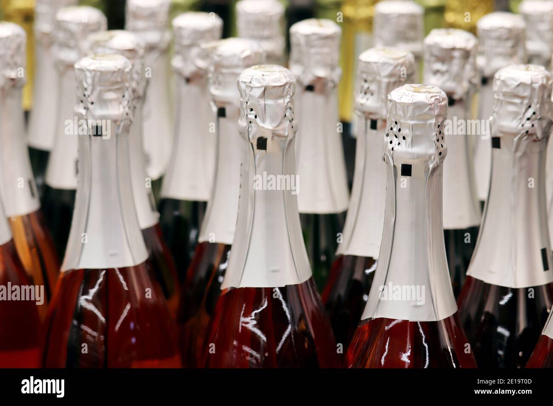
> The crimped foil top at column 267, row 104 width?
A: 10.9 cm
B: 5.5 cm
C: 2.8 cm
C: 2.8 cm
> larger object among the crimped foil top at column 267, row 104 and the silver foil capsule at column 412, row 210?
A: the crimped foil top
B: the silver foil capsule
B: the silver foil capsule
> Between the glass bottle at column 218, row 201 and the silver foil capsule at column 412, row 210, which is nearer the lens?
A: the glass bottle
B: the silver foil capsule
B: the silver foil capsule
> Report the depth value at the foil wrapper at column 381, row 79.
A: 112.4 cm
B: 68.0 cm
C: 24.9 cm
D: 41.1 cm
B: 68.0 cm
